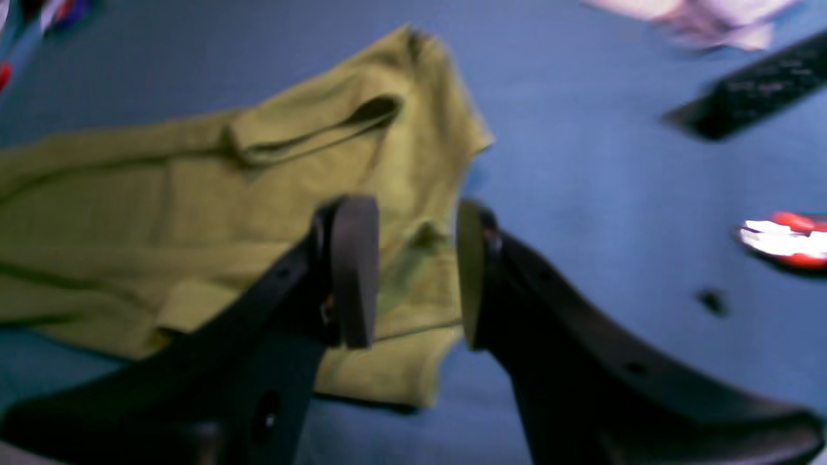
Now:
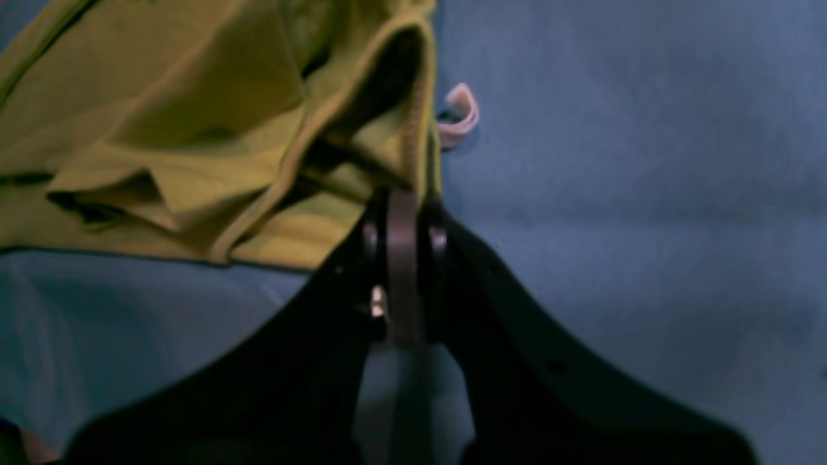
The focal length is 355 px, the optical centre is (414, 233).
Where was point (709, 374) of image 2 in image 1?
out of view
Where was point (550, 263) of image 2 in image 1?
[503, 426]
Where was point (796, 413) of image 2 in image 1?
out of view
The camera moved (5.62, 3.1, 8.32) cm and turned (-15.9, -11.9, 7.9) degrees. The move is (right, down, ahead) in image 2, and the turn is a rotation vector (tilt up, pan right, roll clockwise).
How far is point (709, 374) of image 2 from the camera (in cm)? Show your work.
In image 1: out of view, so can't triangulate
Depth by eye: about 9.9 cm
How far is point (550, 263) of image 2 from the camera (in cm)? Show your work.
In image 1: (503, 426)
Lens distortion: small
Without the rotation = (503, 426) rotated by (15.9, 11.9, -7.9) degrees = (593, 304)
Disparity in x = 593 - 550 = 43 px
Pixels from centre = 593 - 414 = 179 px
Depth = (focal length * move right - pixels from centre * move ahead) / disparity = (355 * 5.62 - 179 * 8.32) / 43 = (1995.1 - 1489.28) / 43 = 505.82 / 43 = 11.8 cm
